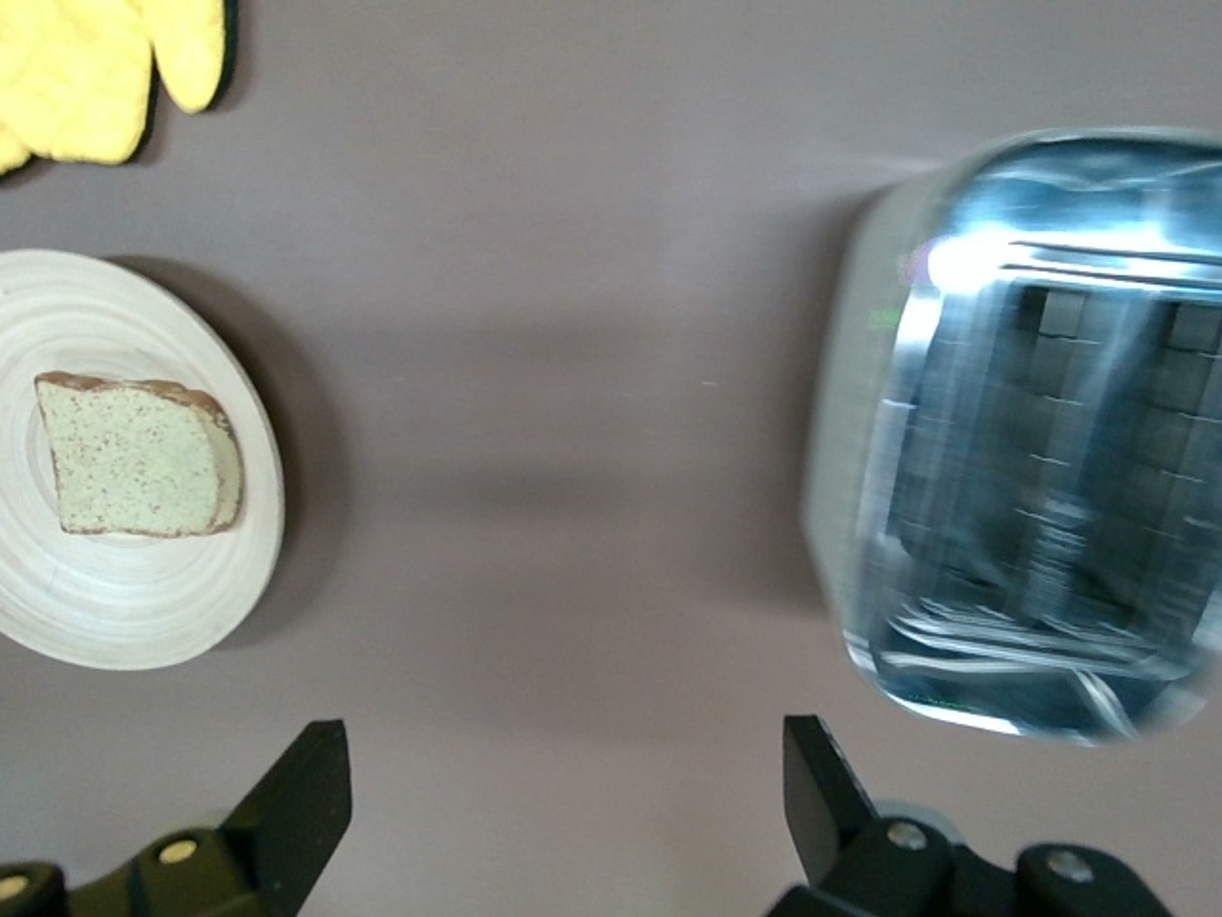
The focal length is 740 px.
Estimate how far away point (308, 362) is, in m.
0.51
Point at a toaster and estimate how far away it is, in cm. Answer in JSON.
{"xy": [1032, 440], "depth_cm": 31.3}
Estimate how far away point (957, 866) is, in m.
0.10
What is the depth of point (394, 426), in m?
0.52
